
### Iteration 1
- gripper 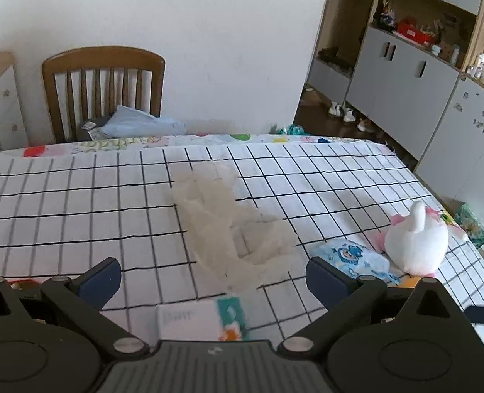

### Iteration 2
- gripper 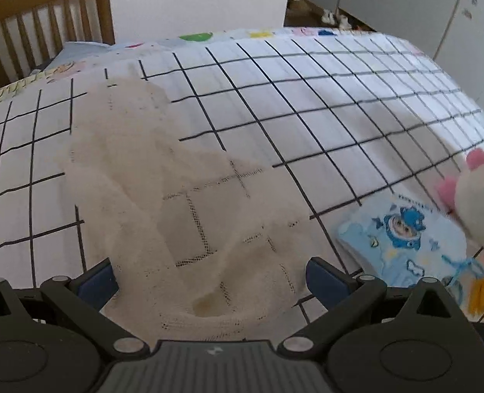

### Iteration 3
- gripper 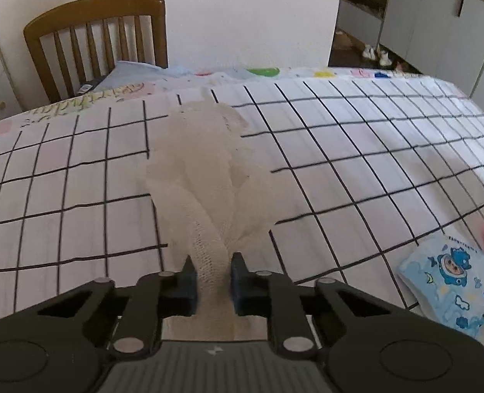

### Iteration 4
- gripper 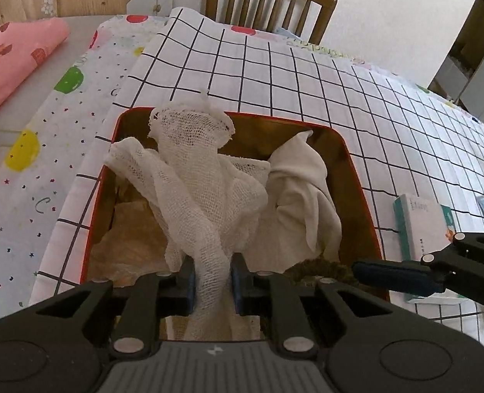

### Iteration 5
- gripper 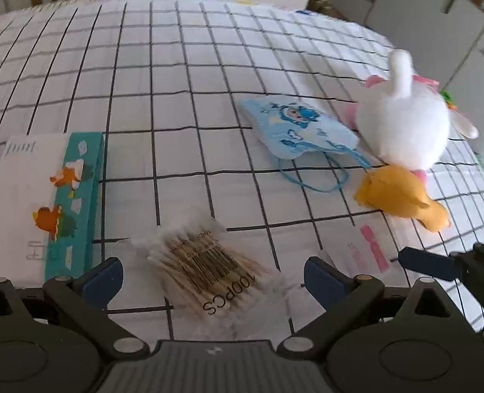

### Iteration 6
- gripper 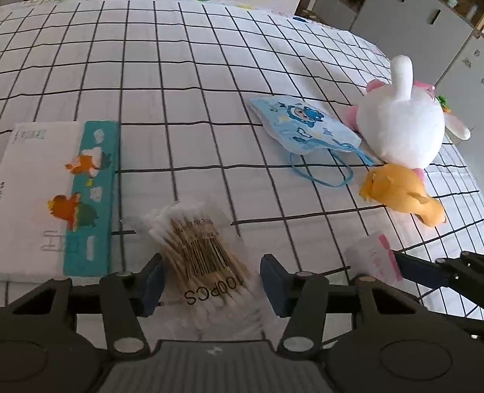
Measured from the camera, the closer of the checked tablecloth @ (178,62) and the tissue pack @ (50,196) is the tissue pack.
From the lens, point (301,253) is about 198mm away.
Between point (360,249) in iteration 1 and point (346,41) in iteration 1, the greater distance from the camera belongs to point (346,41) in iteration 1.
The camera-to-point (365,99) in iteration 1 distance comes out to 2348mm.
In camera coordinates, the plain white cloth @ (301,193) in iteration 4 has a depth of 198mm.
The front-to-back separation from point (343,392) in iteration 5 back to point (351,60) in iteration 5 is 334mm.
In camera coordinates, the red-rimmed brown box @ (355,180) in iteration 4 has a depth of 209mm.
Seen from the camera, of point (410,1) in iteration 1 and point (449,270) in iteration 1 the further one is point (410,1) in iteration 1.
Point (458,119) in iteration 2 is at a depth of 294mm.
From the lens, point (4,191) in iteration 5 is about 145mm away.
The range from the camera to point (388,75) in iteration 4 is 470mm.
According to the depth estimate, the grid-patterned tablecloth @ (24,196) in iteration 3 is 202mm from the camera.
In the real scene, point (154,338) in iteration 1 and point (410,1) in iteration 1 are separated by 2889mm, point to point.
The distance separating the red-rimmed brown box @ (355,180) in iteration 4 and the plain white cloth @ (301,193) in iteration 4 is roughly 48mm.
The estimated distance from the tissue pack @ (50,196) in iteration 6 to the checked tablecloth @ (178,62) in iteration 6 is 203mm.
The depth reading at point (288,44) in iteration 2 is 320mm.
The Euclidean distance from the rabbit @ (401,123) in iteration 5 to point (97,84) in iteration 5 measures 285mm.
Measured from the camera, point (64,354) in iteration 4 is 48mm away.
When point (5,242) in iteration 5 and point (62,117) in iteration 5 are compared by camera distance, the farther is point (62,117) in iteration 5.
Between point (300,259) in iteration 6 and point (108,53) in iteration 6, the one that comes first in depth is point (300,259) in iteration 6.
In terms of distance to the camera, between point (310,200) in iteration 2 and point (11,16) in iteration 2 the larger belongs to point (11,16) in iteration 2.
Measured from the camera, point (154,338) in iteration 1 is 249mm away.
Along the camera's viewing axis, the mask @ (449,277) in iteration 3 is 172mm out.
